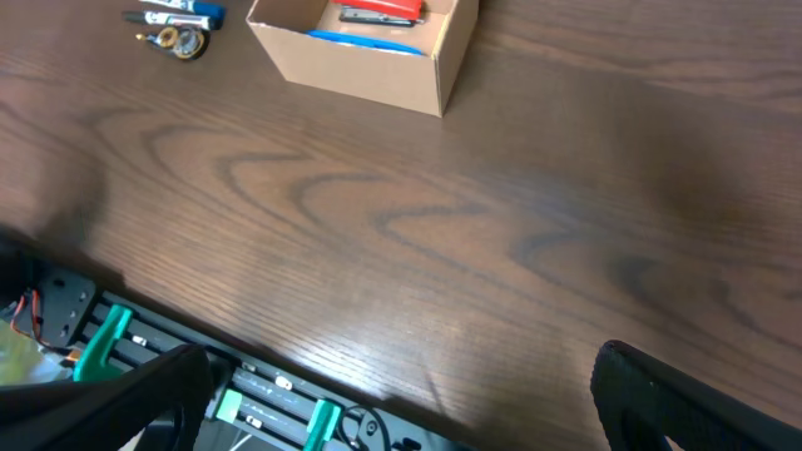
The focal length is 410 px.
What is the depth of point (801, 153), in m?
0.37
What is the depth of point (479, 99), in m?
0.43
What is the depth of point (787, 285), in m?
0.34
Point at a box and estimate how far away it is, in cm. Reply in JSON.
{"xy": [402, 80], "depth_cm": 38.9}
